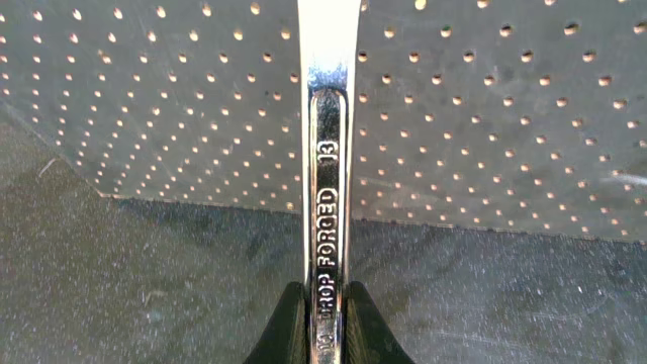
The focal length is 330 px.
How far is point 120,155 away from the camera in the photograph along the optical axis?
282 mm

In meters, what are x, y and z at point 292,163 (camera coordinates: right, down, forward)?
(-0.018, -0.015, 0.249)

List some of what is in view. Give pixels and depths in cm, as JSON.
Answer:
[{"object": "wrench shaft", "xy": [326, 152], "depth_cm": 7.5}]

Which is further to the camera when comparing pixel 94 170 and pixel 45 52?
pixel 94 170

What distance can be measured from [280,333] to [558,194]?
0.765ft

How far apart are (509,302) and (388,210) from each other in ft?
0.362

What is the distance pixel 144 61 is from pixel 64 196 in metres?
0.247

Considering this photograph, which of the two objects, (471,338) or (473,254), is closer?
(471,338)

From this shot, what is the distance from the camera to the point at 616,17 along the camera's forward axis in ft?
0.446

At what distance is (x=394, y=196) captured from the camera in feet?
0.849

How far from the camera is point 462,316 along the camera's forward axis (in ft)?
0.786

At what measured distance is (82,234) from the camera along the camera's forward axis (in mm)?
324

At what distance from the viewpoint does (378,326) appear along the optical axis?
0.070m

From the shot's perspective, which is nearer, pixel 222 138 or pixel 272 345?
pixel 272 345

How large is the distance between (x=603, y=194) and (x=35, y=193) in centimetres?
52.5

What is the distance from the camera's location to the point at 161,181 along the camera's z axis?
30.4 cm

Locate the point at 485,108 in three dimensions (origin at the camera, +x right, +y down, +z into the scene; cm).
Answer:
(9.4, -4.1, 18.1)

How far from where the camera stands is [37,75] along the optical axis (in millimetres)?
224
